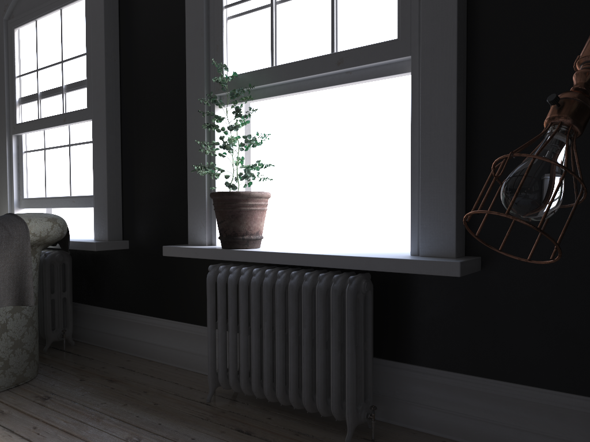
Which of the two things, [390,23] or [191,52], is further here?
[191,52]

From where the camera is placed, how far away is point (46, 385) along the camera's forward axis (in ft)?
11.0

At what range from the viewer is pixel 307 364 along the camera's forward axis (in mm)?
2623

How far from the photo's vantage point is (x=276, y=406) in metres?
2.98

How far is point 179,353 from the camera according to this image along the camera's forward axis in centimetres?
373

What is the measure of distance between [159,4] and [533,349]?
3385 millimetres

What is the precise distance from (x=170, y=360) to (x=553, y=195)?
3369 mm

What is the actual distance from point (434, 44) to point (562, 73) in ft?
1.88

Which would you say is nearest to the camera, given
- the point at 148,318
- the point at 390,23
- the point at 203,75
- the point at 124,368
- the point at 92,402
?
the point at 390,23

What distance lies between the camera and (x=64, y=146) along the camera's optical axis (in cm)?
456

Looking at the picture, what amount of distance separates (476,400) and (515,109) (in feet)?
4.56

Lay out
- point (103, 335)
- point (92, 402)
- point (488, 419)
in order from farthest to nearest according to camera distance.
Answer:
point (103, 335), point (92, 402), point (488, 419)

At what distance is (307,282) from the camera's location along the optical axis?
8.59 ft

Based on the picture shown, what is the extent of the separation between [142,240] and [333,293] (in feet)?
6.75

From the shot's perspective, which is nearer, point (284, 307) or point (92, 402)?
point (284, 307)

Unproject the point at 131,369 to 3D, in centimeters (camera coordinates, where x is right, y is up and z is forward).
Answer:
(-118, -100, 369)

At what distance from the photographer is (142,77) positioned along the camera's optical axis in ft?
12.9

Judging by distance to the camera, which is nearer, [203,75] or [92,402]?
[92,402]

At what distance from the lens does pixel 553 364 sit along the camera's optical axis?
2282mm

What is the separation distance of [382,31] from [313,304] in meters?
1.46

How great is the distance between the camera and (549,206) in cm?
86

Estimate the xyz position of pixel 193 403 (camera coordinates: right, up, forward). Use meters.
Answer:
(-0.60, -1.02, 3.04)

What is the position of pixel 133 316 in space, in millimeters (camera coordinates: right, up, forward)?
(-1287, -681, 4084)
